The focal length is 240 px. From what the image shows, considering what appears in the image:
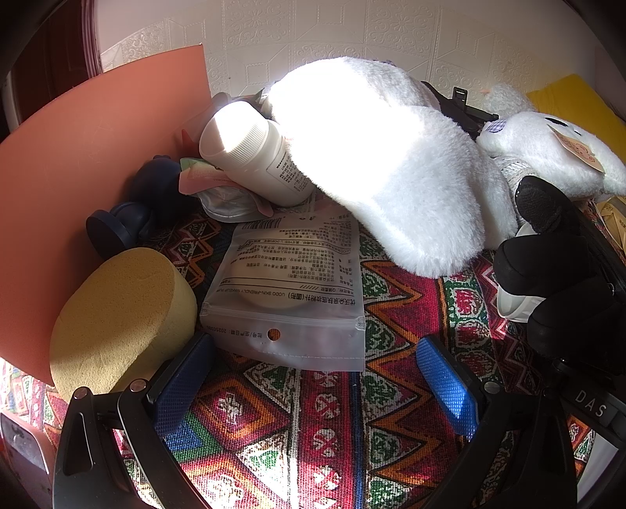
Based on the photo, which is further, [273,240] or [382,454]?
[273,240]

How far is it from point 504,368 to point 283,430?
0.116m

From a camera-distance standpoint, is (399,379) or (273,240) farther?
(273,240)

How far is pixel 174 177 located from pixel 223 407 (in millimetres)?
153

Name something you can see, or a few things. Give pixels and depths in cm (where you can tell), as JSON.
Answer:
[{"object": "patterned cloth", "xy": [332, 438], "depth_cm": 7.8}, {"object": "yellow sponge", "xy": [117, 316]}, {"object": "orange board", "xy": [78, 164]}, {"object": "fluffy white plush", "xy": [391, 172]}, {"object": "frosted zip pouch", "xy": [290, 298], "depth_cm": 10.8}, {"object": "white bottle", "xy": [250, 156]}]

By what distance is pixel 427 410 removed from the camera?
3.23 inches

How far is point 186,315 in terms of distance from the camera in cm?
9.6

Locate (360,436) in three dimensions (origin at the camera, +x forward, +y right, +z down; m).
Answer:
(0.078, 0.020, 0.071)

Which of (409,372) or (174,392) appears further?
(409,372)

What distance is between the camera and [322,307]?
0.348 feet

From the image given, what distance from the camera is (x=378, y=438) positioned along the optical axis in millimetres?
76

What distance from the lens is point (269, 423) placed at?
8.2 cm

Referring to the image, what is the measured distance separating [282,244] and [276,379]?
6.9 cm

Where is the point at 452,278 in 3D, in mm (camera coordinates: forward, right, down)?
(126, 84, 10)

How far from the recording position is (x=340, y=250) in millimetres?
131

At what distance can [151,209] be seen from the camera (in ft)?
0.481

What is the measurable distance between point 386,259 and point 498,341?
8.5 centimetres

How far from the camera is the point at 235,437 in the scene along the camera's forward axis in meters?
0.077
